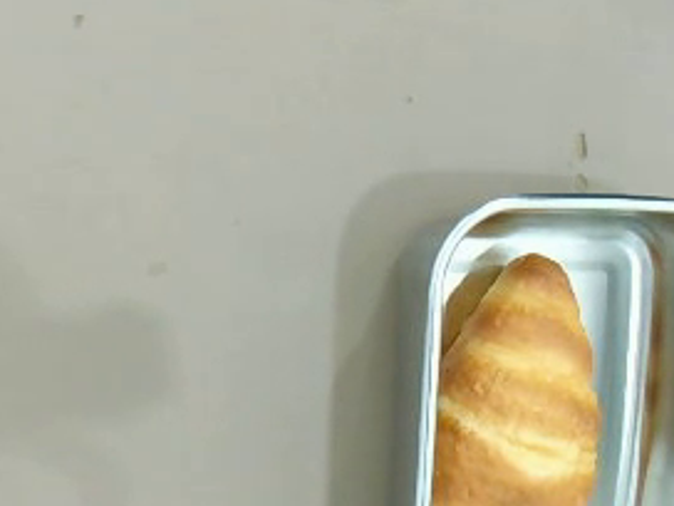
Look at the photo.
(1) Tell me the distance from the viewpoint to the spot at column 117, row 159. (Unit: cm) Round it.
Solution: Somewhere near 29cm.
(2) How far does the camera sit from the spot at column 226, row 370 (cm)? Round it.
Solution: I'd say 31cm.
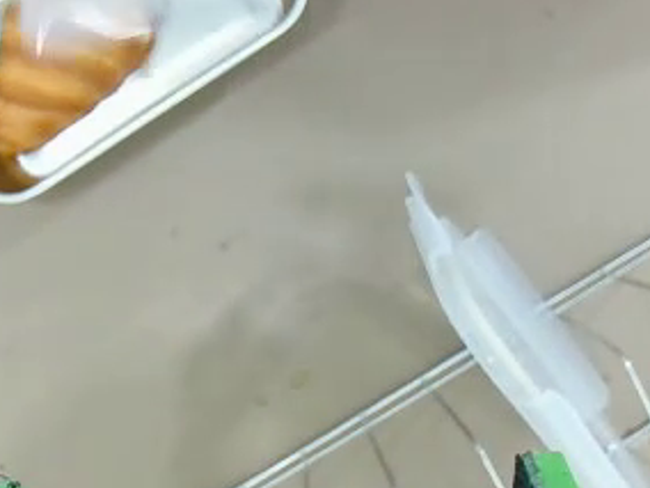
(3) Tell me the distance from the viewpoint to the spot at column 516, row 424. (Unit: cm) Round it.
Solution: Somewhere near 43cm.
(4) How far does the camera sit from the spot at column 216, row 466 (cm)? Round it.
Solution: I'd say 42cm.
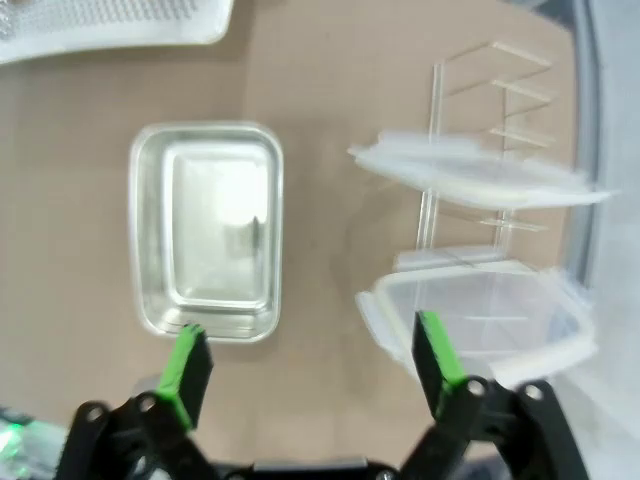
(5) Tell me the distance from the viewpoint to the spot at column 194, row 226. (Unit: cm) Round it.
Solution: Somewhere near 34cm.
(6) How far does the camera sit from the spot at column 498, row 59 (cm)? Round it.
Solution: I'd say 33cm.
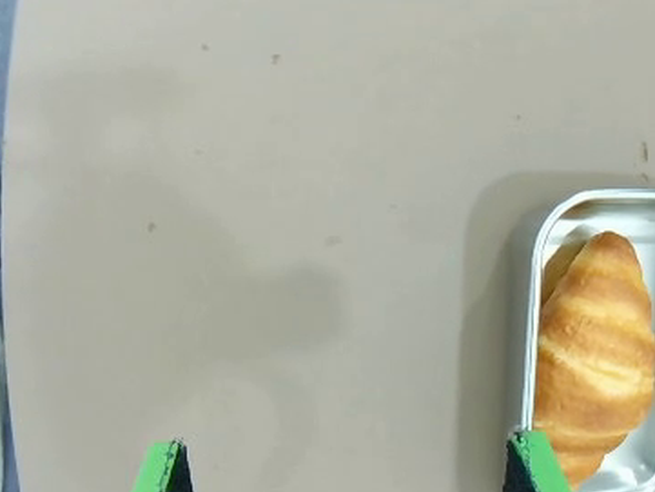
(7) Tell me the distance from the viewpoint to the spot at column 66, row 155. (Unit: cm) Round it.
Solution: Somewhere near 29cm.
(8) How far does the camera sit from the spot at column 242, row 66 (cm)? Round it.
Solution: I'd say 29cm.
